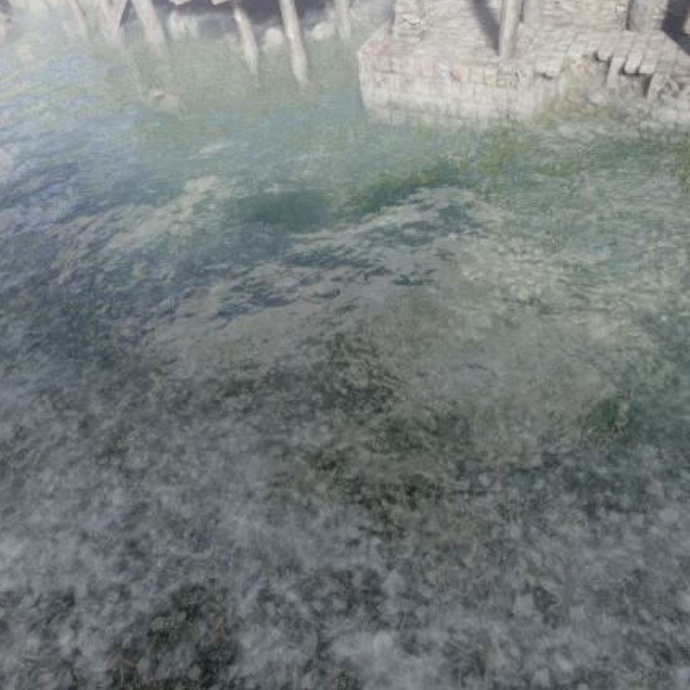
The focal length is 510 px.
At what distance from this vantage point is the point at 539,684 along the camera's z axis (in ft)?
17.1

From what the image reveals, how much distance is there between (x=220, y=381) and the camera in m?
8.99

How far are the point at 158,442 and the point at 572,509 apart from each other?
20.5 feet

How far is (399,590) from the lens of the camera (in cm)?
612

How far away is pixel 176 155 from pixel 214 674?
13.3 m

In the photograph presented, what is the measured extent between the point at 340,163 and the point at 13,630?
11228 millimetres

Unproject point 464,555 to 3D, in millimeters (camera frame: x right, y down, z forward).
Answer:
(1529, 2668, 6254)

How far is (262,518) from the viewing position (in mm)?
7092

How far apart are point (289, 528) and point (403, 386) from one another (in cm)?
282

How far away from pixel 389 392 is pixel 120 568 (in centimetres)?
445

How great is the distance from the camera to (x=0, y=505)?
7864 millimetres

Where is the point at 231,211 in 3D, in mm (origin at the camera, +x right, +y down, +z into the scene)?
(-2653, -3186, 12622)

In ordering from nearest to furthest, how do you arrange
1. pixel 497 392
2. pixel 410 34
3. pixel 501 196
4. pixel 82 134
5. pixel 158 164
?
pixel 497 392
pixel 501 196
pixel 410 34
pixel 158 164
pixel 82 134

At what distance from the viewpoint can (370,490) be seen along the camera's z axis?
712 centimetres

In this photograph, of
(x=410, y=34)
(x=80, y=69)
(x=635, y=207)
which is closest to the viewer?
(x=635, y=207)

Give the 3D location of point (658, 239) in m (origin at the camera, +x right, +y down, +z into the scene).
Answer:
(6.06, -2.01, 9.42)

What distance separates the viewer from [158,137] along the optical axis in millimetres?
15819

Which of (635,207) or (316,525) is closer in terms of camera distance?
(316,525)

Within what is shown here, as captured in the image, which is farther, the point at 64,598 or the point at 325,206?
the point at 325,206

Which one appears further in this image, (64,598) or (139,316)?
(139,316)

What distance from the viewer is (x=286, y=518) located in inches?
277

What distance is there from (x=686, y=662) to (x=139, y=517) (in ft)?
23.0

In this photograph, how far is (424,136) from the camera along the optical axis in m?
13.2
